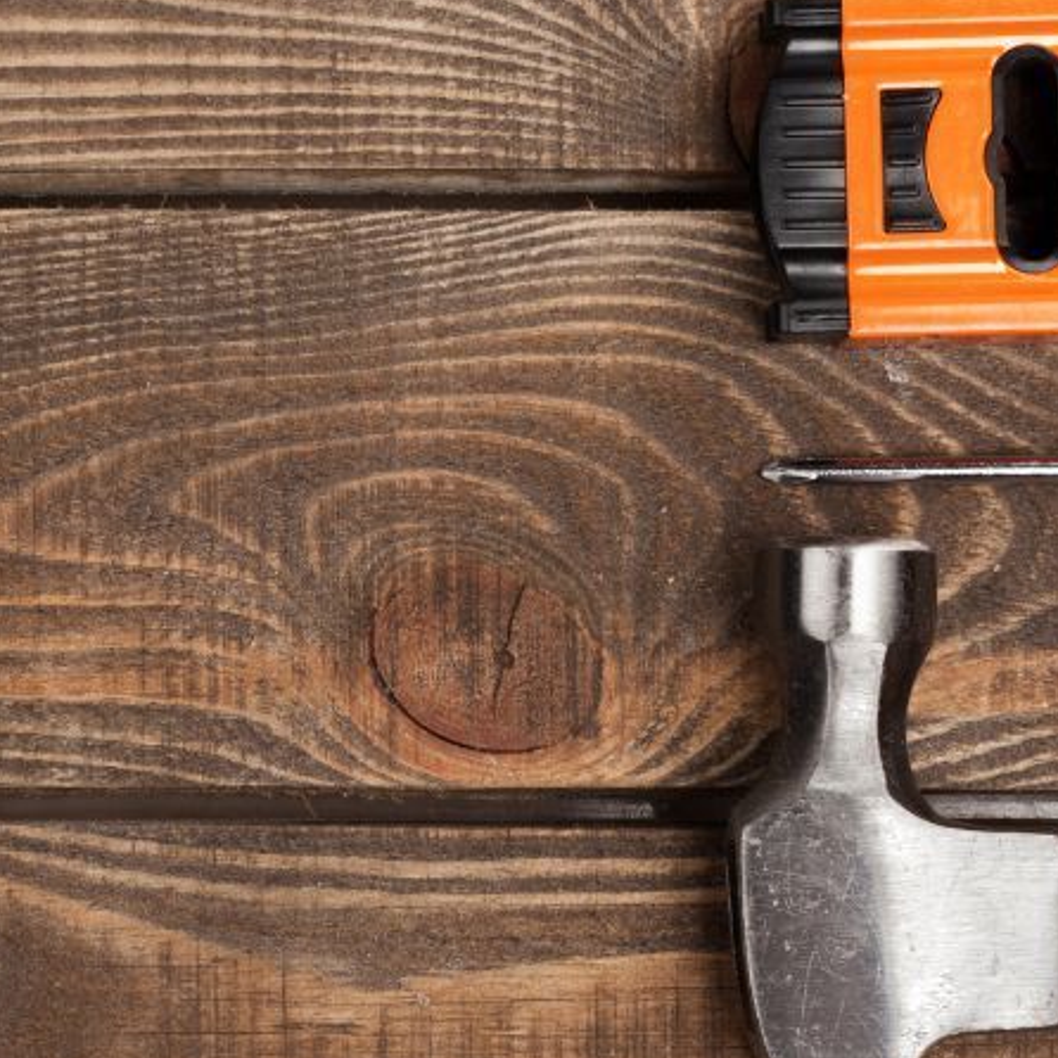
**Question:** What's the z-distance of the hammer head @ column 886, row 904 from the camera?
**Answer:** ~471 mm.

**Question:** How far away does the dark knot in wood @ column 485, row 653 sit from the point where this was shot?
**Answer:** ~492 mm.

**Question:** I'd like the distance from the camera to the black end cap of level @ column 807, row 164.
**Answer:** ~478 mm.

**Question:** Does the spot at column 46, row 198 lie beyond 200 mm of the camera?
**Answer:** Yes.

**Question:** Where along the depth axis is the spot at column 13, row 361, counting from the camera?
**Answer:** ~495 mm.

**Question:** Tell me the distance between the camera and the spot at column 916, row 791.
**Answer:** ~479 mm.

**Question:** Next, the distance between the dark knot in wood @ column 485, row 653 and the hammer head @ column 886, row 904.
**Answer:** ~76 mm.

